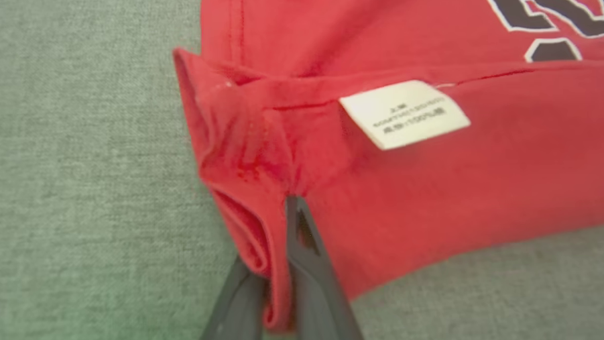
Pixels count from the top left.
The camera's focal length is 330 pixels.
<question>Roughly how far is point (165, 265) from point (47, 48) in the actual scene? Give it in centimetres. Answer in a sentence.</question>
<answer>From point (165, 265) to point (47, 48) it is 9.9 centimetres.</answer>
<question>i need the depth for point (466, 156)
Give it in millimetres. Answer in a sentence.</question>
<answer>Looking through the camera, point (466, 156) is about 120 millimetres away.</answer>
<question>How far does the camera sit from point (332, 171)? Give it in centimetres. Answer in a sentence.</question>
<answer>The distance from the camera to point (332, 171) is 11.0 centimetres.</answer>
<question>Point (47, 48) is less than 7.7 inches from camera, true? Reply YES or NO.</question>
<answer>YES.</answer>
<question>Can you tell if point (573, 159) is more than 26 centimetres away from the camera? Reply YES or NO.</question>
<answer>NO.</answer>
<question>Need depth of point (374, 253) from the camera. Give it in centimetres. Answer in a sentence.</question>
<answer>Point (374, 253) has a depth from the camera of 9.9 centimetres.</answer>
